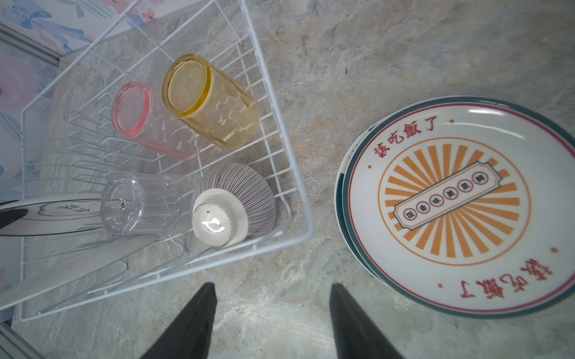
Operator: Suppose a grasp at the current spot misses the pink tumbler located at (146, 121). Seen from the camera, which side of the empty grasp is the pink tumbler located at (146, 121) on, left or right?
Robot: left
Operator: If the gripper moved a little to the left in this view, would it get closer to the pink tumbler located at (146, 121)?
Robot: yes
